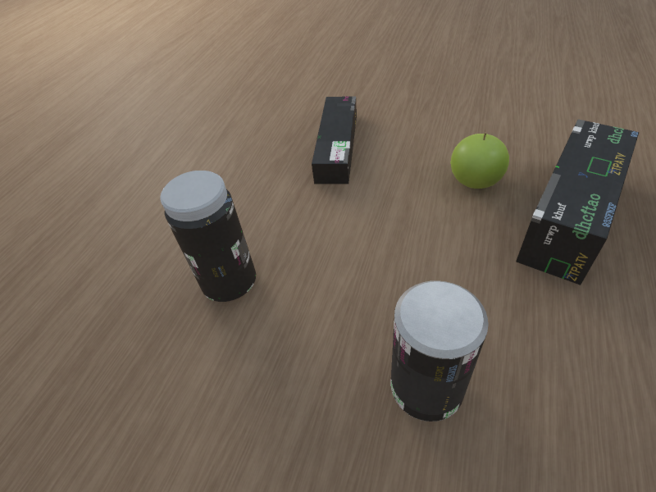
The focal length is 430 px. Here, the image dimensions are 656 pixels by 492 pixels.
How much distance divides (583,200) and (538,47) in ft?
1.77

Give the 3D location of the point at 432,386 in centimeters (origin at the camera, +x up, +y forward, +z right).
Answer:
(-10.6, 32.5, 7.9)

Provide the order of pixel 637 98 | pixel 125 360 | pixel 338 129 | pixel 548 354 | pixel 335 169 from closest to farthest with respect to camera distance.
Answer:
pixel 548 354, pixel 125 360, pixel 335 169, pixel 338 129, pixel 637 98

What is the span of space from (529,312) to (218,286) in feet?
1.06

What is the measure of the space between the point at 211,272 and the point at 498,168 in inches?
14.29

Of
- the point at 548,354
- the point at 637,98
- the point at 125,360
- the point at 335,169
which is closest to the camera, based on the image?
the point at 548,354

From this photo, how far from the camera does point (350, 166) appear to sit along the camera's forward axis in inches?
24.65

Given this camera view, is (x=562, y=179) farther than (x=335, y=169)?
No

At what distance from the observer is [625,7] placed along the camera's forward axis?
92.7 centimetres

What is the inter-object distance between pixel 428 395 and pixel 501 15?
0.93 metres

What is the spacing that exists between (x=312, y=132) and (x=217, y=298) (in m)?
0.35

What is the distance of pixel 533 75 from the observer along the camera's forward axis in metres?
0.77

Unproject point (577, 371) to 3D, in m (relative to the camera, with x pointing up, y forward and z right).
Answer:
(-0.116, 0.398, 0.230)

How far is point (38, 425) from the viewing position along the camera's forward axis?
0.41m

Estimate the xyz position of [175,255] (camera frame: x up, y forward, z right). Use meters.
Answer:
(-0.012, 0.540, -0.191)

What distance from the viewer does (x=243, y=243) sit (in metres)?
0.45

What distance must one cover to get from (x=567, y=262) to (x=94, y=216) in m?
0.60

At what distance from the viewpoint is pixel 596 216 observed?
0.43 m

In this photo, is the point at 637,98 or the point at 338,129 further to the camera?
the point at 637,98

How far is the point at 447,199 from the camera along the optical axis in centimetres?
56.8

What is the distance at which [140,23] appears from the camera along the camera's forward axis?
3.625ft

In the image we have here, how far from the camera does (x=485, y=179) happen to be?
540mm

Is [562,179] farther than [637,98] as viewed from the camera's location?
No
